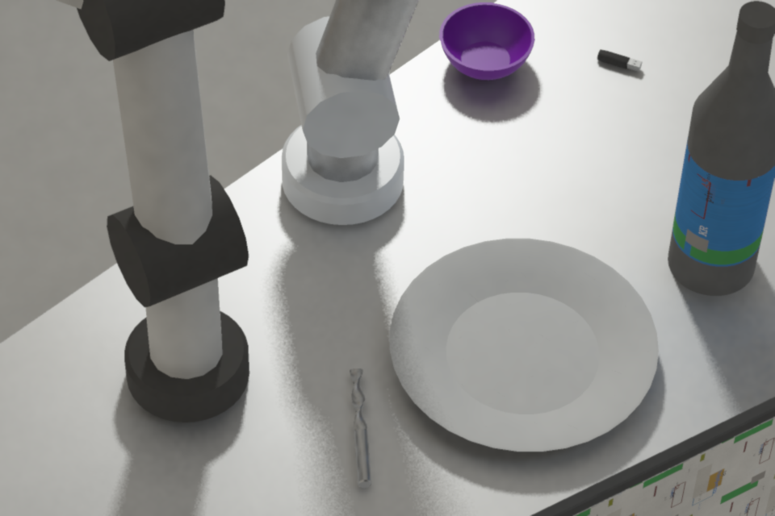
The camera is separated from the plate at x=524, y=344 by two hundred one centimetres.
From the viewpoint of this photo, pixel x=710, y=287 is two hundred five centimetres away.
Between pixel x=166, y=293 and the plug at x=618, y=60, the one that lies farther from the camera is the plug at x=618, y=60.
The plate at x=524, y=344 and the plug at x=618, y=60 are thirty-four centimetres apart.
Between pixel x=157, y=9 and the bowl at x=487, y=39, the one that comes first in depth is pixel x=157, y=9.
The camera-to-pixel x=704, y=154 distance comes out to one hundred ninety-three centimetres.
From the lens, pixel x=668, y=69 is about two hundred twenty-three centimetres away.
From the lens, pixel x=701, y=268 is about two hundred three centimetres away.
